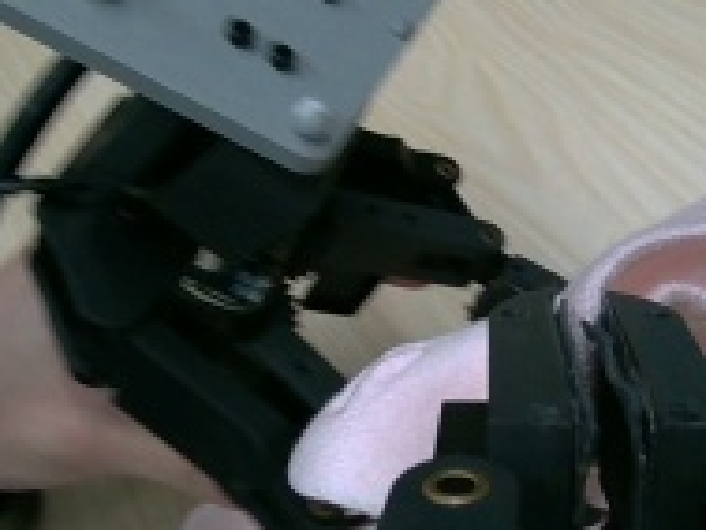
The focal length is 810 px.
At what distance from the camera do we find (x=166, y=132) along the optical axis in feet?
0.527

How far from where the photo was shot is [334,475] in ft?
0.462

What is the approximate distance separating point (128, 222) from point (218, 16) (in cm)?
4.9

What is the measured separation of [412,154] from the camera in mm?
218

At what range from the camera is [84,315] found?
0.553 ft

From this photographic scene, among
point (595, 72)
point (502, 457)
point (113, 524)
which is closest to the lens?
point (502, 457)

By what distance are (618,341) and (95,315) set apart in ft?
0.359

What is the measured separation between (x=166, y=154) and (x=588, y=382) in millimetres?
100

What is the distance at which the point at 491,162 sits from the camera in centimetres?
32.3

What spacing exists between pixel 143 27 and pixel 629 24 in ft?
0.852

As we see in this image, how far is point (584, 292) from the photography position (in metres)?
0.112

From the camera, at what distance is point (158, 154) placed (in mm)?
161

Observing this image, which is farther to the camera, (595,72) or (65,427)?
(595,72)

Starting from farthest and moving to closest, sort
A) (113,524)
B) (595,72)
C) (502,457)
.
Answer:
(595,72) > (113,524) > (502,457)

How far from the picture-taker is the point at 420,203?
0.215 metres

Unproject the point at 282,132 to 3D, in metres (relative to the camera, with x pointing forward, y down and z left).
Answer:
(0.142, -0.022, 0.011)

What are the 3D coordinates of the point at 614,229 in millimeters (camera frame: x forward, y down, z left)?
(287, -13, -96)

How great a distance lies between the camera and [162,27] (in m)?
0.138

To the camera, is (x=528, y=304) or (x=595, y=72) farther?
(x=595, y=72)

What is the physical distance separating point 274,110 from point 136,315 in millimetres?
52

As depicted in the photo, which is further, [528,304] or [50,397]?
[50,397]

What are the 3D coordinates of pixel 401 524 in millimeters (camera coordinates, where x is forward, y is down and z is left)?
(65, 21, -4)
